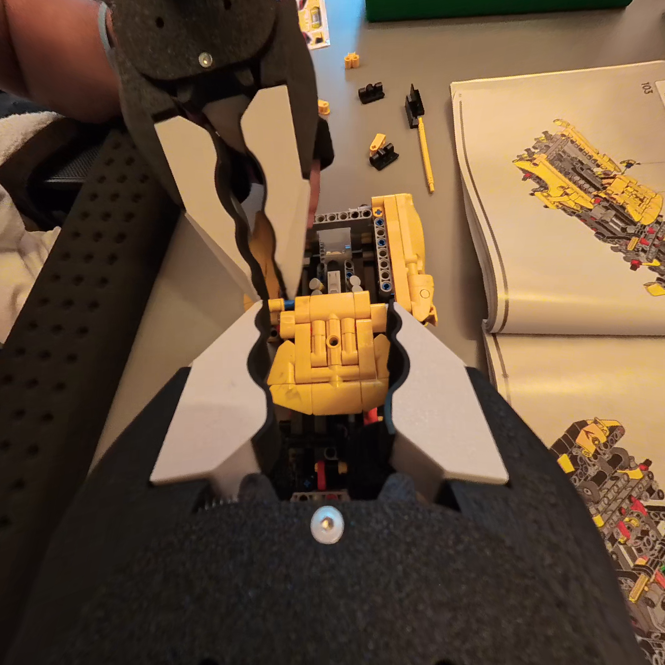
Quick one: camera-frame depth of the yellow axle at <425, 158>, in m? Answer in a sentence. The yellow axle at <425, 158> sits 0.249 m from the camera.
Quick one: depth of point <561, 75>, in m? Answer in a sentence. Point <561, 75> sits 0.265 m from the camera.
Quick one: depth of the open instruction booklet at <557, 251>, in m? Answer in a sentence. The open instruction booklet at <557, 251> sits 0.188 m from the camera.
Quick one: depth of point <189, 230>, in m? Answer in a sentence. Point <189, 230> sits 0.261 m from the camera.
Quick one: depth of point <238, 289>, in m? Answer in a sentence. Point <238, 289> sits 0.235 m from the camera.
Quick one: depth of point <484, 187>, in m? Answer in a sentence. Point <484, 187> sits 0.227 m from the camera.
